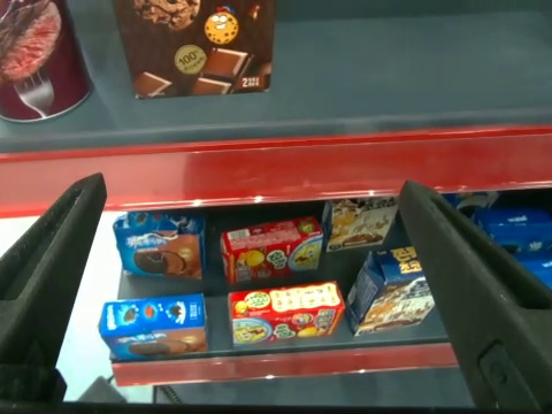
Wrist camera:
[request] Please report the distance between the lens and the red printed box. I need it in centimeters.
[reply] 56.7 centimeters.
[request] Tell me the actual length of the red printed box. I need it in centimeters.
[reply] 15.0 centimeters.
